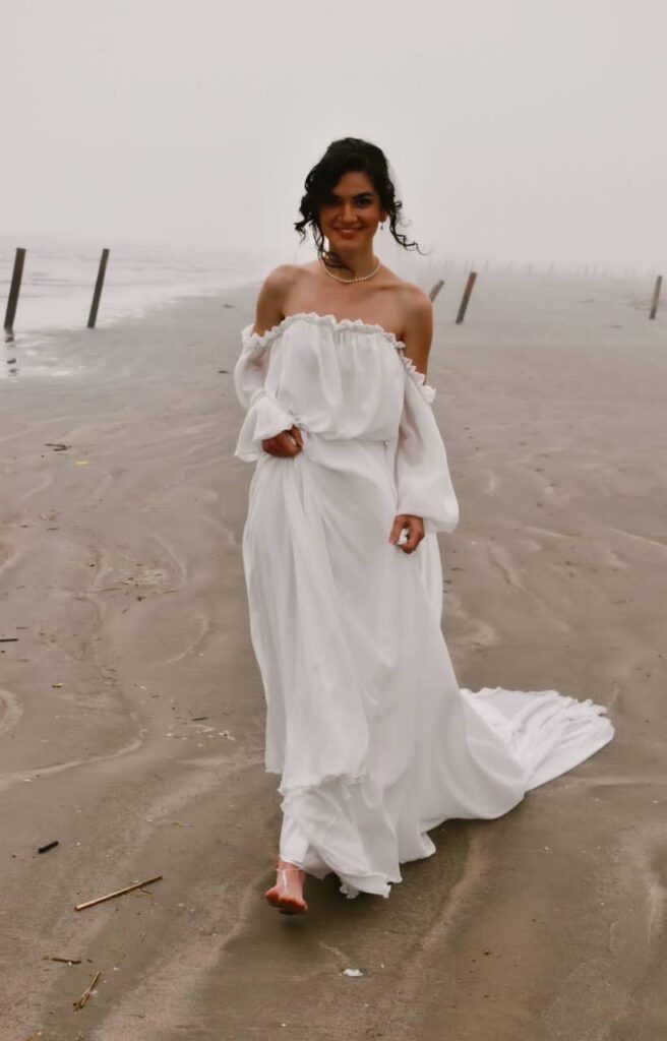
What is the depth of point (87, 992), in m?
2.848
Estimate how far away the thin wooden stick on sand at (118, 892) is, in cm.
333.0
